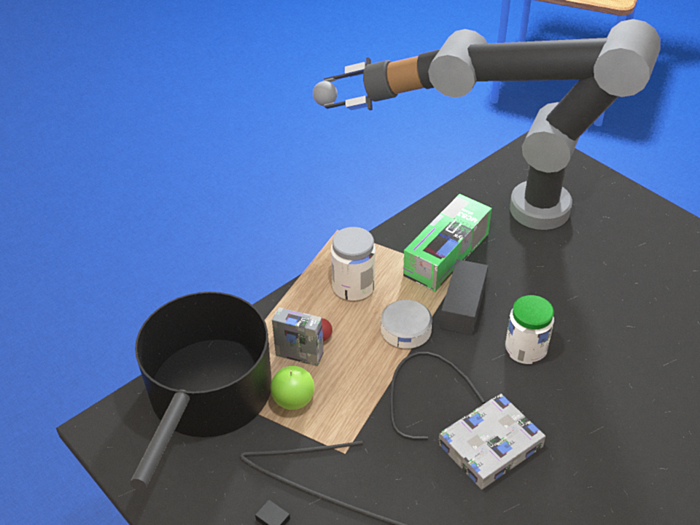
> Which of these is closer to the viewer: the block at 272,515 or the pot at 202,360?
The block
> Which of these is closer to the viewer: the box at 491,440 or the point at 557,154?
The box at 491,440
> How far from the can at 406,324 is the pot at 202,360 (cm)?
34 centimeters
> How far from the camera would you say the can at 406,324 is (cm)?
148 centimeters
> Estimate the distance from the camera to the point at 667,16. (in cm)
371 centimeters
